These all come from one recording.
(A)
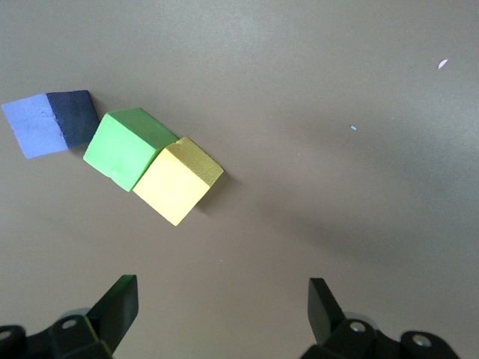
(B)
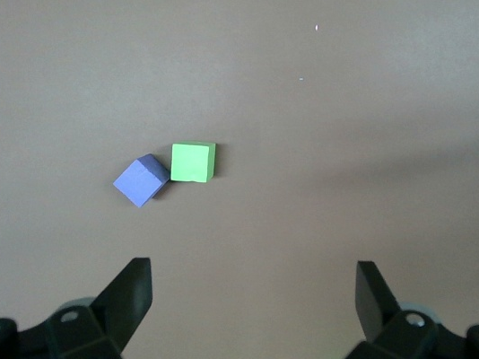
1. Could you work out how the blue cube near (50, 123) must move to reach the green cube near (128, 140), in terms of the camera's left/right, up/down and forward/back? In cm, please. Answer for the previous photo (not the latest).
9 cm right / 2 cm down / 1 cm back
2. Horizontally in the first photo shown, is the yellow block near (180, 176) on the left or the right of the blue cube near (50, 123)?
right
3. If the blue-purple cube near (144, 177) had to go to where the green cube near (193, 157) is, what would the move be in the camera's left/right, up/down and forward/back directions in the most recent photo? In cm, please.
8 cm right / 3 cm up / 0 cm back
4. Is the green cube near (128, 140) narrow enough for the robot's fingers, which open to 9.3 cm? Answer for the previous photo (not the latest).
yes
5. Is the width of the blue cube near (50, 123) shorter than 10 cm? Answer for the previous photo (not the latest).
yes
